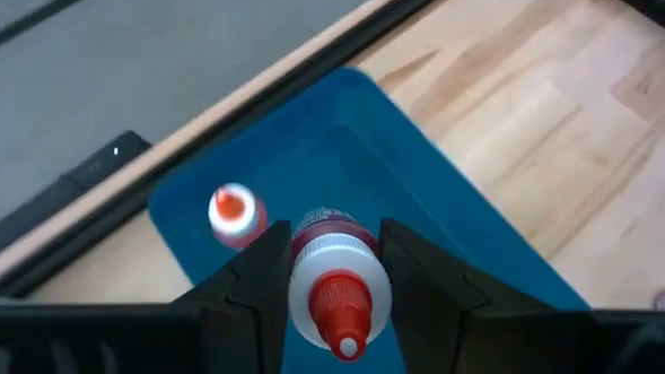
- sideways offset of the red food coloring bottle near (332, 278) from fingertips: 0.004m left
